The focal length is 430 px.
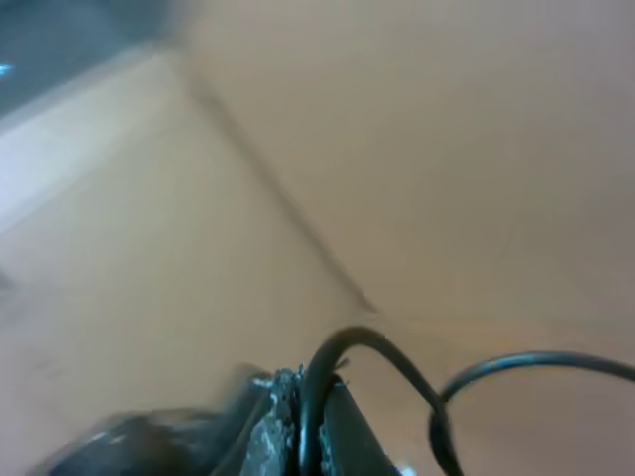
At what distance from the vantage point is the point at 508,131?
1.628ft

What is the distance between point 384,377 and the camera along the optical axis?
0.823 meters

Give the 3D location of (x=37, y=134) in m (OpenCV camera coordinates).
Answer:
(-0.561, -0.208, 0.854)

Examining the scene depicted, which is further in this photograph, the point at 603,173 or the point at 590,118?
the point at 603,173

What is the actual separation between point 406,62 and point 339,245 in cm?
49.4

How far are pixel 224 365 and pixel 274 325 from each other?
0.150 meters

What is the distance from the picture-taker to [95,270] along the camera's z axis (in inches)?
34.48

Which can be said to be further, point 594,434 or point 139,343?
point 139,343

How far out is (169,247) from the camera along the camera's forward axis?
959mm

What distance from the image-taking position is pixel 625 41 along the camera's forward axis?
36.7 centimetres

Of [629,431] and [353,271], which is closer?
[629,431]

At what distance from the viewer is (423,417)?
2.251 ft

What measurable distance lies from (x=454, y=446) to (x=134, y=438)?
494 mm

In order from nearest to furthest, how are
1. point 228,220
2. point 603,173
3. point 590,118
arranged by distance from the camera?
point 590,118 → point 603,173 → point 228,220

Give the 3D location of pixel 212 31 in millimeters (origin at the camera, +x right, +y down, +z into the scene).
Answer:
(-174, -343, 707)

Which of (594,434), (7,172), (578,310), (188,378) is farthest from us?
(188,378)

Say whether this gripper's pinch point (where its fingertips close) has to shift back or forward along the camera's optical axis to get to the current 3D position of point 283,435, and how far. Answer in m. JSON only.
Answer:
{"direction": "back", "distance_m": 0.030}

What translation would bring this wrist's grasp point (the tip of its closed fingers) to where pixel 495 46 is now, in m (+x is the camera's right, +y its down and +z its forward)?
(0.184, -0.232, 0.344)

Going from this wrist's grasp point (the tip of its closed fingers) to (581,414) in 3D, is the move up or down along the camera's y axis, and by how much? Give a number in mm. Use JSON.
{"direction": "down", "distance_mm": 185}

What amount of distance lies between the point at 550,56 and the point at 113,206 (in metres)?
0.834

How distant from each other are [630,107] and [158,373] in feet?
2.988

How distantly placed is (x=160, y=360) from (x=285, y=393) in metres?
0.929

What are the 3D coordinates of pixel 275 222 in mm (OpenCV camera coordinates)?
(-105, -39, 1090)

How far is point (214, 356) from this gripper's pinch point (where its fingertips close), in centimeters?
94.2

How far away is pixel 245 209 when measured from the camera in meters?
1.055

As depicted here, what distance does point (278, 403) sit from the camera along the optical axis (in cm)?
7.5

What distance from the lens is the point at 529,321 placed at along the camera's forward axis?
0.690 metres
